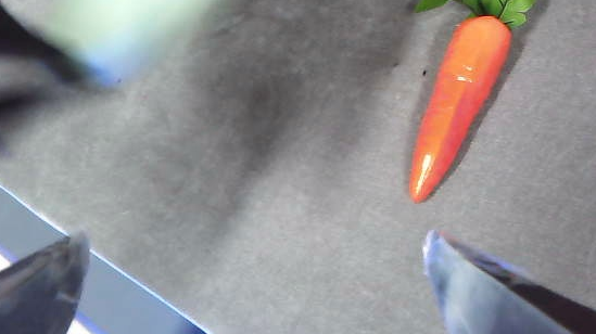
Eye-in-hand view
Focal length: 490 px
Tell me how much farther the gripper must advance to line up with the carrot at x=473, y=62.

22.0 centimetres

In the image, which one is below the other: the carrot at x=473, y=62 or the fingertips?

the fingertips

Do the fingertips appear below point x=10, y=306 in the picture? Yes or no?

no

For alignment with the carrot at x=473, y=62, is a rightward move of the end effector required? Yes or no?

yes

